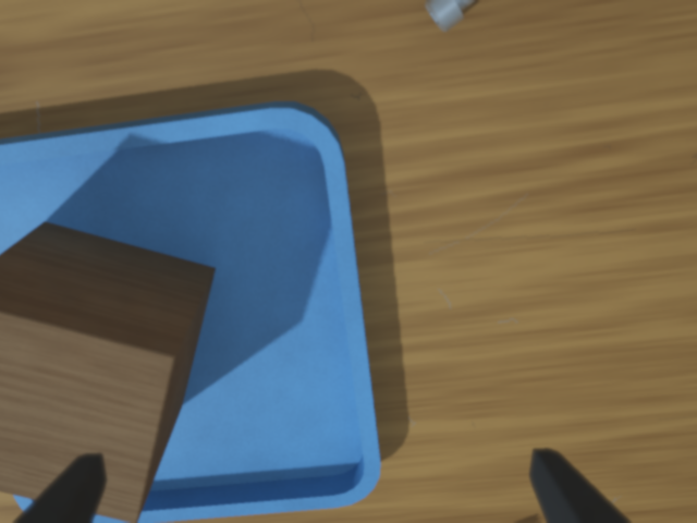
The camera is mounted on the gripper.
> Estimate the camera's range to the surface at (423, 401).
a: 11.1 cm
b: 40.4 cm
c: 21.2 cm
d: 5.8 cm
c
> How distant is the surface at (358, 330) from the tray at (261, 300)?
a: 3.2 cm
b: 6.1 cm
a
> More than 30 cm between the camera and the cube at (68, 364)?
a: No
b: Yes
a
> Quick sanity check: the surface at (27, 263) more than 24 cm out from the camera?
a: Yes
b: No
b
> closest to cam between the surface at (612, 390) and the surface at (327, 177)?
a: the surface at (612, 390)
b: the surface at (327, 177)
b
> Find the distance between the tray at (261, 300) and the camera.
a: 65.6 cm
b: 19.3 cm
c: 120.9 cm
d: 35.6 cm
b
